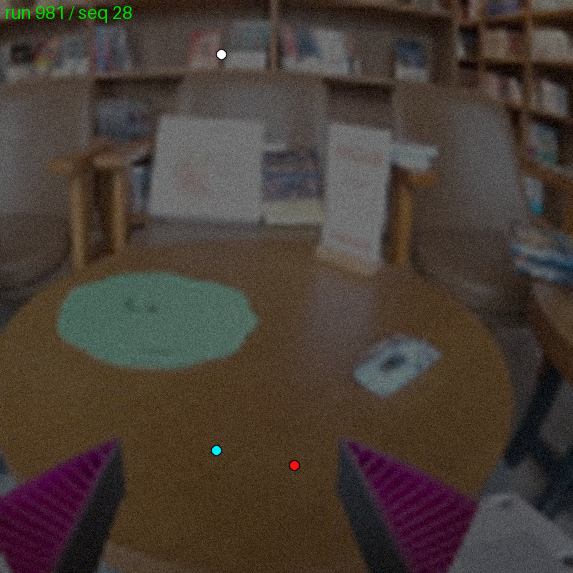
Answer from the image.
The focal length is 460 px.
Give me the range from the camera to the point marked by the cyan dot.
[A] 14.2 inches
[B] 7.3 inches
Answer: [A] 14.2 inches
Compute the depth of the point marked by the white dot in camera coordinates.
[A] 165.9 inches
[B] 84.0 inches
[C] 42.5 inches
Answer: [B] 84.0 inches
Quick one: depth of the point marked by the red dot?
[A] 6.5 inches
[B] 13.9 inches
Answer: [B] 13.9 inches
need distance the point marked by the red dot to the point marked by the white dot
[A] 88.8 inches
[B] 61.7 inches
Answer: [A] 88.8 inches
